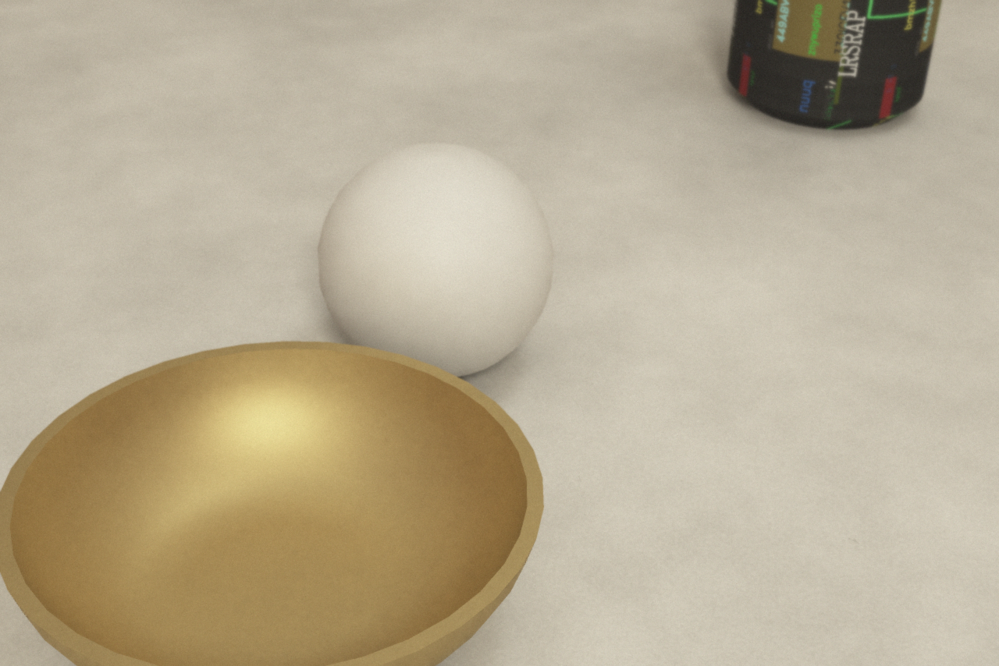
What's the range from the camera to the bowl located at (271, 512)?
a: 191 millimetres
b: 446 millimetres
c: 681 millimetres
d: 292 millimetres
d
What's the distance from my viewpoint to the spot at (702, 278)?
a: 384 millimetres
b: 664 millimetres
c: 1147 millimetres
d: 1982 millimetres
a
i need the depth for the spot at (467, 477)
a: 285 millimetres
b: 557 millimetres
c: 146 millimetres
a
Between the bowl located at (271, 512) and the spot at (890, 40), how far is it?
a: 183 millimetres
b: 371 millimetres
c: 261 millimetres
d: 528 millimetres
c
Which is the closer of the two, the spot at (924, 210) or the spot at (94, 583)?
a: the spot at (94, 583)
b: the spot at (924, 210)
a
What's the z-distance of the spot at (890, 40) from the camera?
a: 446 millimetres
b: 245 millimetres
a
